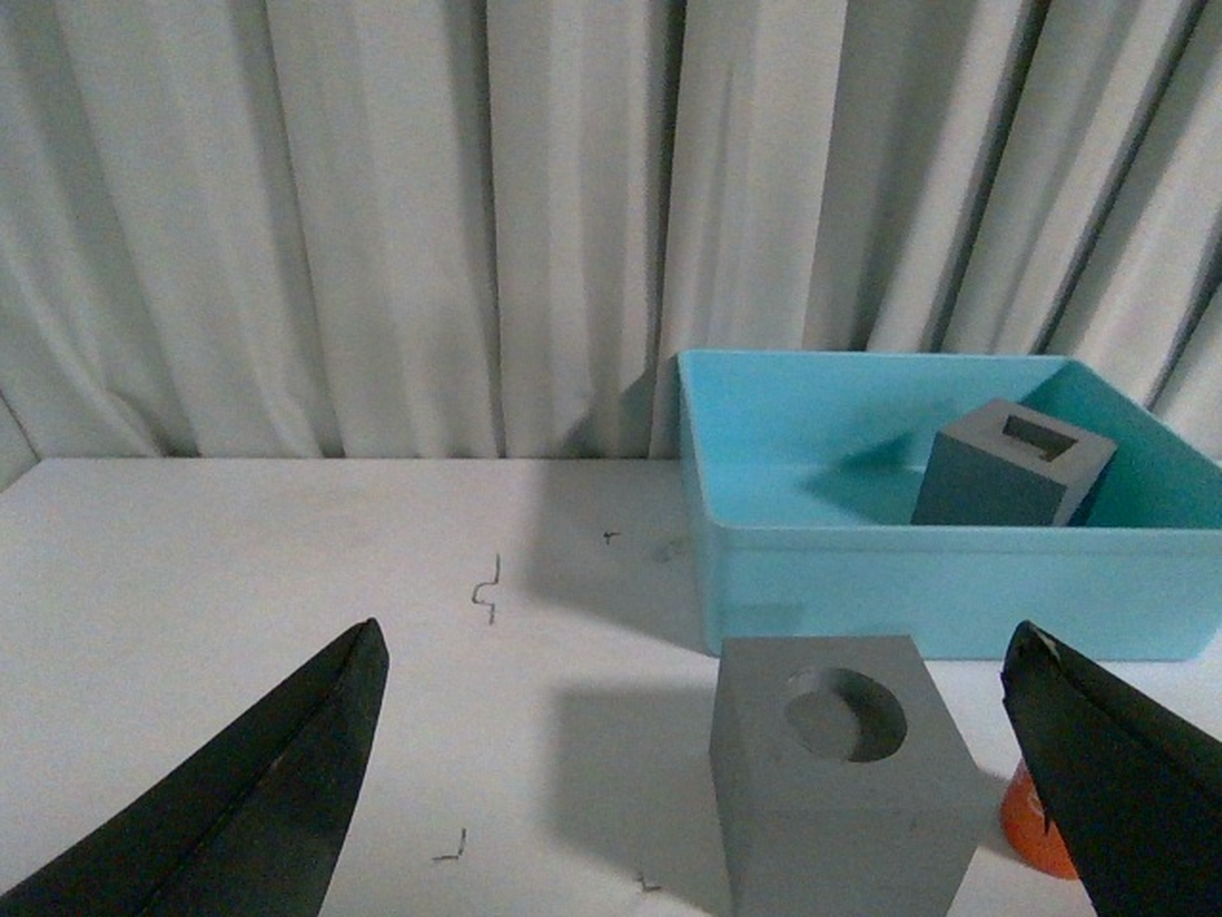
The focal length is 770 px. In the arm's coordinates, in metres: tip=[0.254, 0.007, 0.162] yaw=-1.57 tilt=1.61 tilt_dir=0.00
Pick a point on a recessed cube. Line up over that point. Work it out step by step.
Recessed cube: at (837, 774)
Where the gripper would land: below the image
Offset right in the image ~ 0.085 m
Offset up in the image ~ 0.122 m
Image right, in the arm's axes = (cos(yaw), sin(yaw)) = (cos(-1.57), sin(-1.57)) = (0.001, -1.000)
Image up, in the arm's axes = (-sin(yaw), cos(yaw)) = (1.000, 0.001)
Move = offset right * image right + offset up * image up = 0.085 * (0.001, -1.000) + 0.122 * (1.000, 0.001) = (0.122, -0.085) m
New position = tip + move = (0.254, 0.007) + (0.122, -0.085) = (0.376, -0.078) m
Distance to move = sqrt(0.122**2 + (-0.085)**2) = 0.149 m
Lined up to begin with (within 0.02 m)? 0.149 >= 0.02, so no
